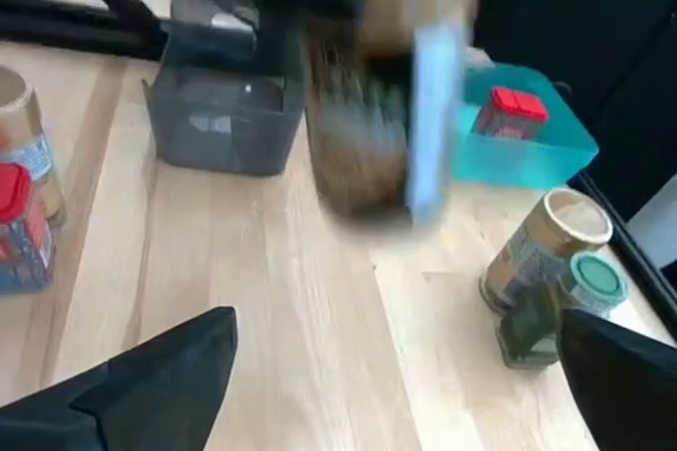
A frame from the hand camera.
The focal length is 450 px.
What is the projected distance from the fingertips to the green-lidded spice jar at (590, 288) along the approach direction (mm)? Answer in JSON. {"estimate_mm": 177}
Would the gripper have to move left or right to meet the green-lidded spice jar at (590, 288)? Answer in JSON. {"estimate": "right"}
